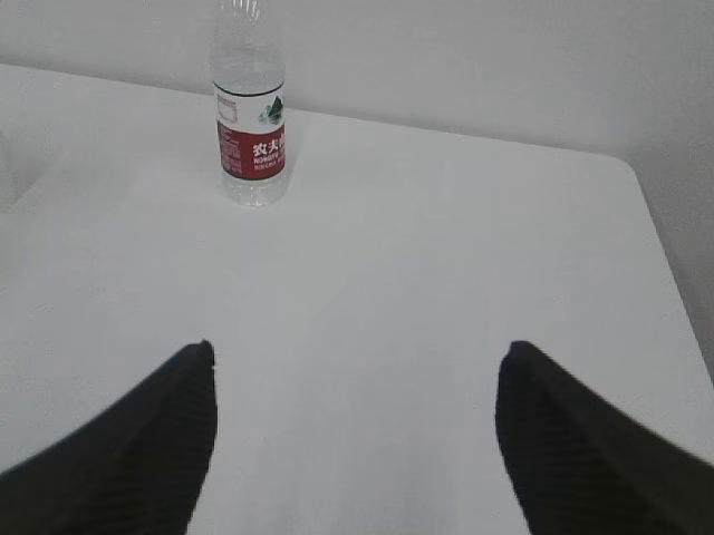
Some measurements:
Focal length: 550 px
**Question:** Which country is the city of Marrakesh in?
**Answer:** Marrakesh is in Morocco.

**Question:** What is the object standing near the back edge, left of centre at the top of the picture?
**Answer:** A clear plastic water bottle

**Question:** Is the spot at (44, 437) nearer than 47 cm to the camera or not? Format: JSON
**Answer:** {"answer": true}

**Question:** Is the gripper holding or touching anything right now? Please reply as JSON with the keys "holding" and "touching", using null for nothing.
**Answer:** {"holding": null, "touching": null}

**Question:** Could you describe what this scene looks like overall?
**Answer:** A mostly empty white tabletop stands against a plain, pale grey wall. A clear plastic bottle with a red and white label sits near the back edge, and part of a whitish object is cut off at the left side. Two dark, blurry gripper fingers reach in from the bottom corners.

